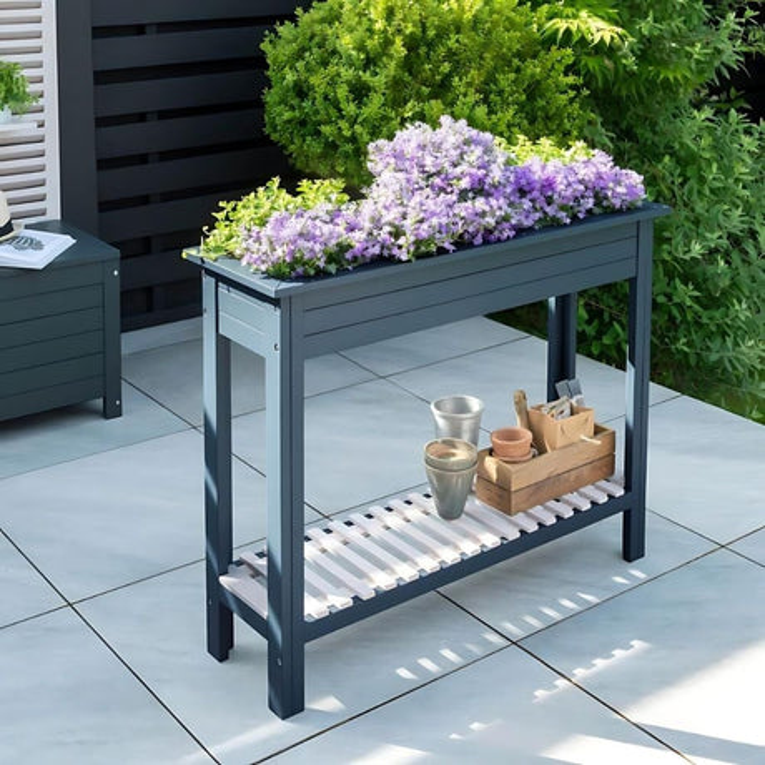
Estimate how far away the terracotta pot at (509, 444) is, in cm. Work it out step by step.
Edge pixels: (491, 444), (532, 444)
Physical span ≈ 9.2 cm
Apparent span = 532 - 491 = 41 px
Focal length ≈ 1460 px
Depth = focal length * physical span / apparent span = 1460 * 9.2 / 41 = 327.6 cm
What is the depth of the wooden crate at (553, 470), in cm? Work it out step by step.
Edge pixels: (474, 488), (615, 457)
Physical span ≈ 32.1 cm
Apparent span = sqrt((615 - 474)^2 + (488 - 457)^2) = 144 px
Depth = focal length * physical span / apparent span = 1460 * 32.1 / 144 = 325.5 cm
